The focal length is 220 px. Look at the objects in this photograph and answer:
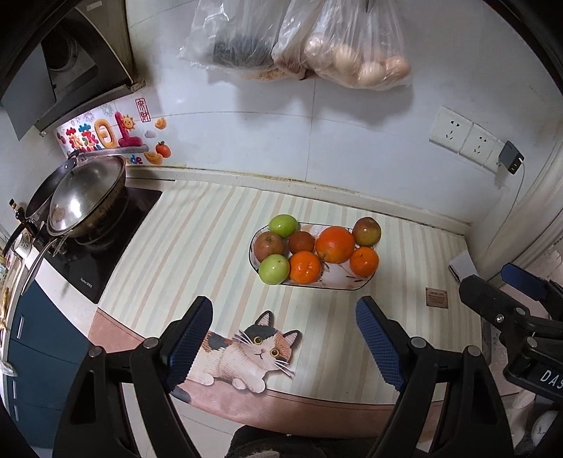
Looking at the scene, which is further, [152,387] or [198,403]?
[198,403]

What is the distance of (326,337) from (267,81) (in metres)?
0.524

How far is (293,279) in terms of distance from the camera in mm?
411

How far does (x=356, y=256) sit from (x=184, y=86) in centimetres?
55.3

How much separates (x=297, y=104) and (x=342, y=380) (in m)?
0.553

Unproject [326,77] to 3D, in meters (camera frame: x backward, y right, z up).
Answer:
(-0.276, 0.071, 0.264)

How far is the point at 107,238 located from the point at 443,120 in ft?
2.918

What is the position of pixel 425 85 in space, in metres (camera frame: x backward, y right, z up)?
(-0.267, 0.274, 0.295)

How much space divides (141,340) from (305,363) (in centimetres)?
34.6

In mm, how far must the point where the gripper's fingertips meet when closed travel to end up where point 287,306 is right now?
304

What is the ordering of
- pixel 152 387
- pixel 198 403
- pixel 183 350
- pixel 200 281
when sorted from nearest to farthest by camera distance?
pixel 152 387
pixel 183 350
pixel 198 403
pixel 200 281

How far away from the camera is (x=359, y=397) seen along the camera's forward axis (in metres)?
0.307

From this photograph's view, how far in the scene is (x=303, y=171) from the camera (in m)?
0.539

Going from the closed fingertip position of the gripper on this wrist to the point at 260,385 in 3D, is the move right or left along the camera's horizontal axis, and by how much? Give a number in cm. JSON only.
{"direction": "left", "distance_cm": 4.0}

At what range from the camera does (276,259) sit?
38.3cm

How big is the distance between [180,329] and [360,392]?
39.0 centimetres

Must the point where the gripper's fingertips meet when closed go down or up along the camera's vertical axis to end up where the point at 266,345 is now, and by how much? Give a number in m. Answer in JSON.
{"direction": "down", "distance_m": 0.165}

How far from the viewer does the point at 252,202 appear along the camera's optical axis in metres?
0.579

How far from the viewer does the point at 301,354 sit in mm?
362

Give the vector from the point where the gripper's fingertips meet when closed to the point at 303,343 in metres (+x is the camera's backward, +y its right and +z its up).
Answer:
(-0.244, 0.039, -0.162)

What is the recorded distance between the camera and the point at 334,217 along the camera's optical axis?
1.817 ft

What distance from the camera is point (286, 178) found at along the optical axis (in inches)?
22.43

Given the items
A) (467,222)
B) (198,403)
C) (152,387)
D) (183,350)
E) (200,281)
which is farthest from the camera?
(467,222)

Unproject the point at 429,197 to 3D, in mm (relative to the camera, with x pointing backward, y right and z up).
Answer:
(-486, 399, 112)

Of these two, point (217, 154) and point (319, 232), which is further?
point (217, 154)

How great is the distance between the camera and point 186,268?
18.13 inches
